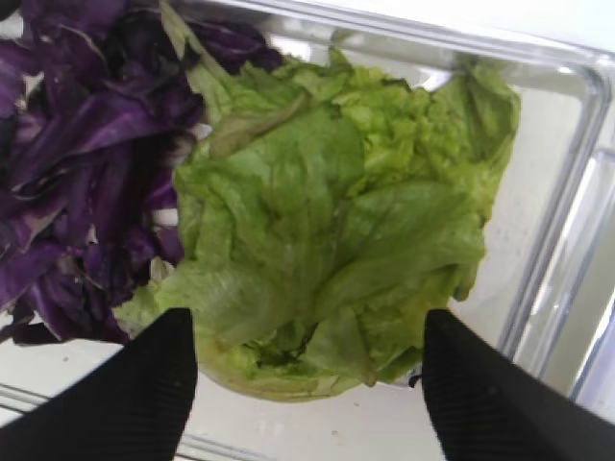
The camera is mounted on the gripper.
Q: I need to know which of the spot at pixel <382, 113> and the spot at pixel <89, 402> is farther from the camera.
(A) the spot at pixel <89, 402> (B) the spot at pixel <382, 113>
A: (B)
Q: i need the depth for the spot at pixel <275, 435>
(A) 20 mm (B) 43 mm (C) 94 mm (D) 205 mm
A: (D)
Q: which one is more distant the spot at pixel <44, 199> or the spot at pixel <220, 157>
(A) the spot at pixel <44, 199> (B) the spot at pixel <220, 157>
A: (A)
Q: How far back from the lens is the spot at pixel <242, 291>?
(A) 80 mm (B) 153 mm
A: (B)
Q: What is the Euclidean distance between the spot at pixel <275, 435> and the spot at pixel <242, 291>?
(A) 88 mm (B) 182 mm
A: (A)
